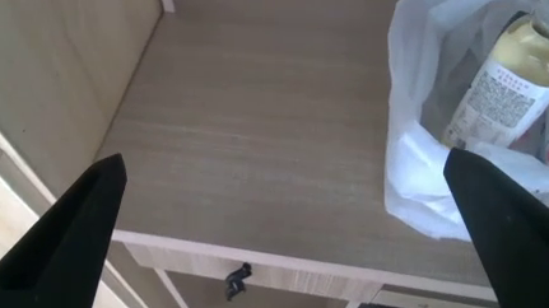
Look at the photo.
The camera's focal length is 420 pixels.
Query: I'm checking: the spot at (107, 283) further than 27 cm from the camera?
Result: yes
Query: I'm checking: the spot at (26, 40) further than 50 cm from the camera?
Result: no
Query: I'm checking: the spot at (391, 211) further than 70 cm from the camera?
Result: no
Query: I'm checking: the spot at (539, 158) further than 20 cm from the camera?
Result: yes
Query: I'm checking: the spot at (350, 295) further than 100 cm from the camera?
Result: no
Query: I'm checking: the spot at (7, 106) further than 64 cm from the camera?
Result: no
Query: Where along the depth axis is the spot at (84, 103), counting from the camera?
Result: about 41.4 cm
Query: In the actual world, the spot at (107, 283) is how far from the spot at (7, 106)?
Result: about 30.2 cm
